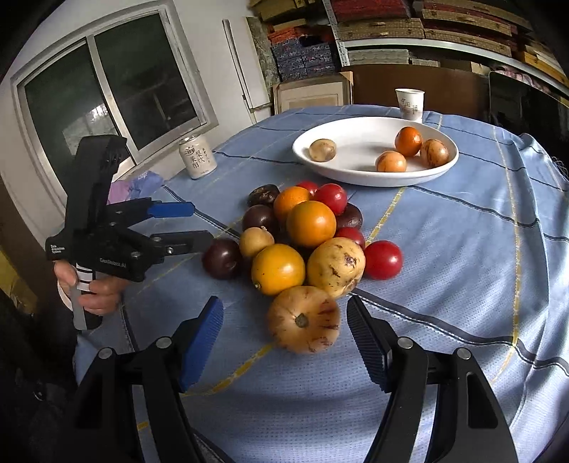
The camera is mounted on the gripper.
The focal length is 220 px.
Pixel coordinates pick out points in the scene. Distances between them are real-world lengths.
Prompt: how far point (434, 346) from point (347, 84)
Answer in a sentence.
Response: The real-world distance between point (434, 346) and point (347, 84) is approximately 145.9 cm.

Prompt: Tell me whether point (231, 150) is closer to the camera than point (151, 207).
Response: No

Prompt: How far is point (310, 380) from where the picture was taken? Answer in a sentence.
Response: Along the camera's viewing axis, point (310, 380) is 11.9 cm out.

Prompt: How much extra distance from the camera does point (347, 84) have compared with point (294, 432)? Answer in a sentence.
Response: From the camera, point (347, 84) is more distant than point (294, 432) by 97.9 cm.

Prompt: Estimate the distance between the camera and point (286, 329). Answer in a sentence.
Response: Point (286, 329) is at a depth of 12.8 cm.

